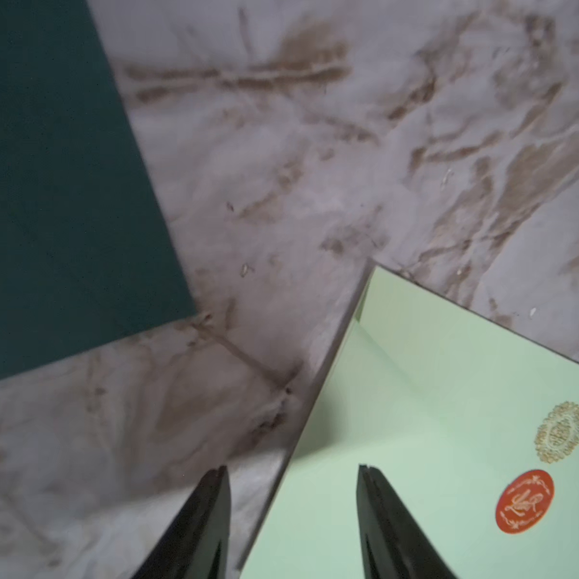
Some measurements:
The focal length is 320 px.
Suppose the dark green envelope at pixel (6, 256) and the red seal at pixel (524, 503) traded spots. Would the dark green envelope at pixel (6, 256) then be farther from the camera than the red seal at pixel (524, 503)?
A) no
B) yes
B
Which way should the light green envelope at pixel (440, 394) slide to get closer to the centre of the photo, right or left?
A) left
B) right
A
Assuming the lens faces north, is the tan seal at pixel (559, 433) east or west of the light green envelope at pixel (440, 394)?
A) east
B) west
A
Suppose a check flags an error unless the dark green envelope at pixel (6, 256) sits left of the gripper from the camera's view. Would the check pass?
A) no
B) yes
B
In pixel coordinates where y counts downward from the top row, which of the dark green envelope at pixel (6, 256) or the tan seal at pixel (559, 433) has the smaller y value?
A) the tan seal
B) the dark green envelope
B
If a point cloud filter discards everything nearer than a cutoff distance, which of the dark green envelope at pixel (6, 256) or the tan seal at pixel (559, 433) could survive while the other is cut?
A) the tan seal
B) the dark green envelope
A
